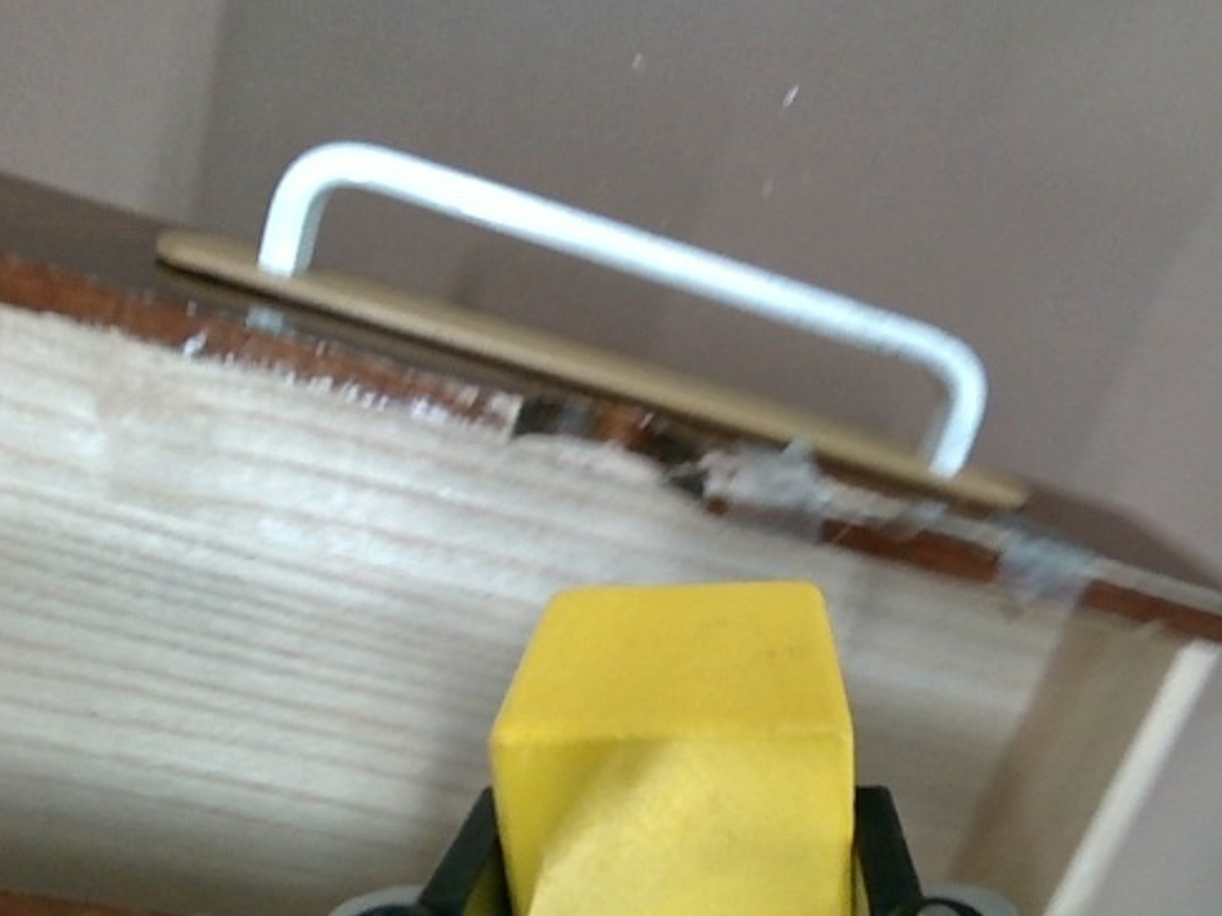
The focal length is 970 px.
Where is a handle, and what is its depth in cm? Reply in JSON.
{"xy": [332, 166], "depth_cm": 19.3}
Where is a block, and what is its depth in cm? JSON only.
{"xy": [673, 736], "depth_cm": 13.5}
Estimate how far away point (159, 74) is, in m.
0.319
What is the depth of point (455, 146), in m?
0.337
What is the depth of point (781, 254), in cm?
36.4
